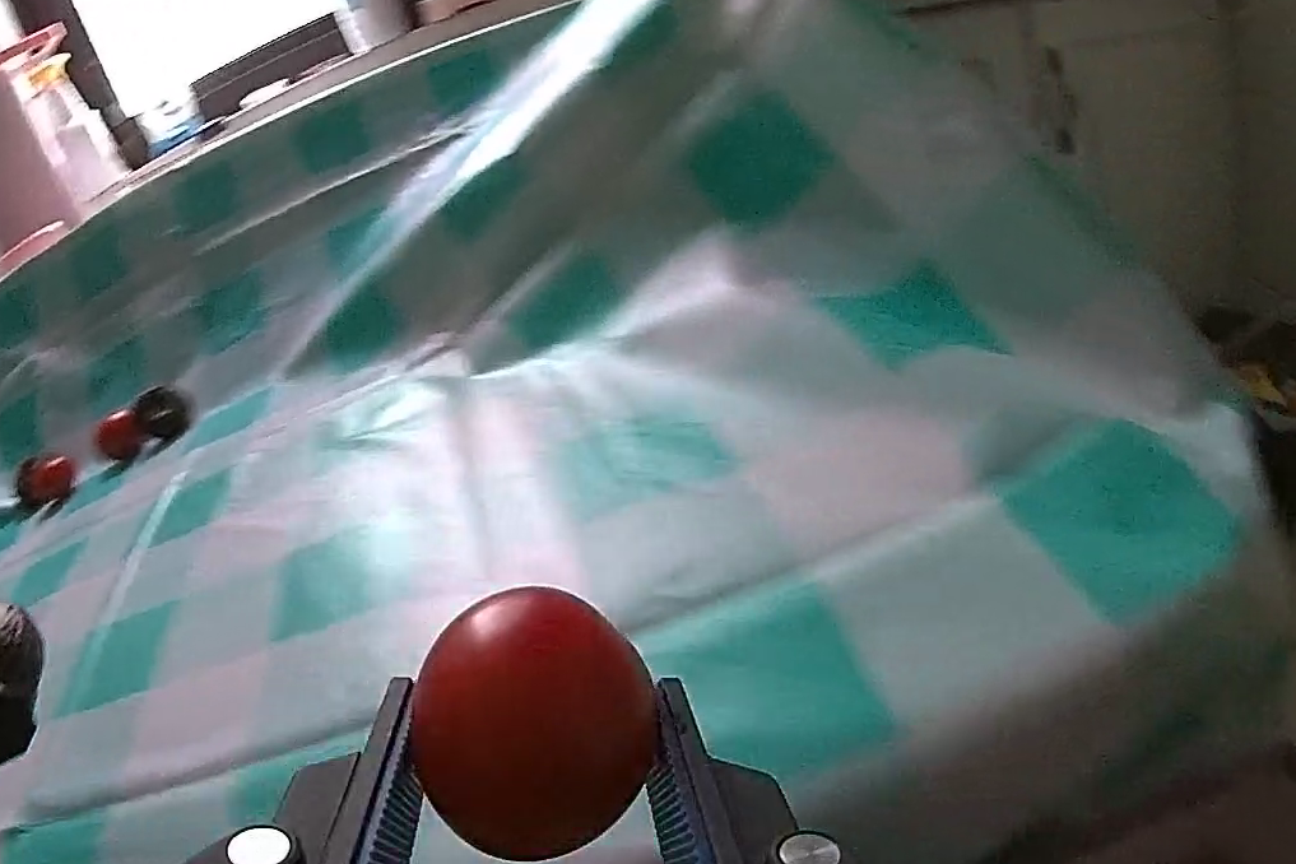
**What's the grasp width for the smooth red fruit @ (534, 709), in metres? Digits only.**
0.036

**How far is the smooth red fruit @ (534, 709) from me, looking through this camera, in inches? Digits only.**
3.9

